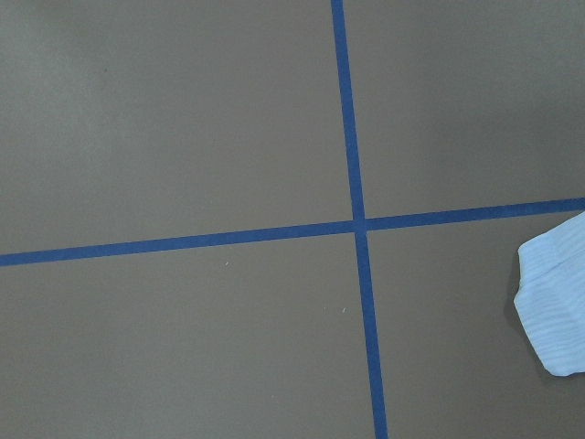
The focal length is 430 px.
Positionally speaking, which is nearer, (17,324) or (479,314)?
(479,314)

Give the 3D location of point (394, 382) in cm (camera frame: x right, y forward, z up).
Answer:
(8.2, 34.3, -13.0)

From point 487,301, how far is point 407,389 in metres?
0.096

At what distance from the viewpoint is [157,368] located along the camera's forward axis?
0.357 meters

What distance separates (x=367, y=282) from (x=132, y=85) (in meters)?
0.267

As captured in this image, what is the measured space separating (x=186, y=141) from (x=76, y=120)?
0.338 feet

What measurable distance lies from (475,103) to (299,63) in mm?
153

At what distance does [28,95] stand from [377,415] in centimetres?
41.0

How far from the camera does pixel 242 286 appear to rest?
35.7cm

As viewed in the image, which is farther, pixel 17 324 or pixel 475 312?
pixel 17 324

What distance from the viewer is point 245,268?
0.358 metres

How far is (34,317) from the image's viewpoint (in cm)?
36.7

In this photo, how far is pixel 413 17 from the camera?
0.364m

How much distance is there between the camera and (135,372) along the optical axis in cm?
35.8

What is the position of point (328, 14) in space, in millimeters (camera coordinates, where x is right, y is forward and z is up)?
(31, 369, 181)

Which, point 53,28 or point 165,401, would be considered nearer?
point 165,401

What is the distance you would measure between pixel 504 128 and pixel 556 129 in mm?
42

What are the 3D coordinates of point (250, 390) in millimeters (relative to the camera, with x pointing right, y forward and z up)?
(-35, 350, -138)

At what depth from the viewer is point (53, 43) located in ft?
1.263

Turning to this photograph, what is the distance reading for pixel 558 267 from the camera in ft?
1.100

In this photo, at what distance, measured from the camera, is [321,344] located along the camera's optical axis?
13.74 inches
